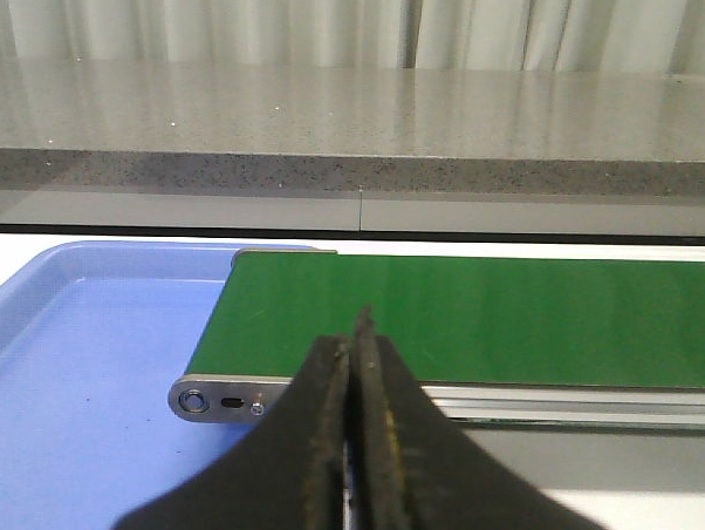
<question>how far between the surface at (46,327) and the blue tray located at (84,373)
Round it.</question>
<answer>0.08 m</answer>
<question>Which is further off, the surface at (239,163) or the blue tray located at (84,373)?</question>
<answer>the surface at (239,163)</answer>
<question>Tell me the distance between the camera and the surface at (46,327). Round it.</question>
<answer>0.46 m</answer>
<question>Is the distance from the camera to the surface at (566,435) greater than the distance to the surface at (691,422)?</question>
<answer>yes</answer>
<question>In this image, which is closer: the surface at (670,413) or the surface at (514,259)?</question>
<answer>the surface at (670,413)</answer>
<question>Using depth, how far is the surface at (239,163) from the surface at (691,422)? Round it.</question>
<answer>0.44 m</answer>
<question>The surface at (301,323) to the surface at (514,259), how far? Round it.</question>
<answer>0.18 m</answer>
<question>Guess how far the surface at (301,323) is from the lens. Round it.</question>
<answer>0.36 m</answer>
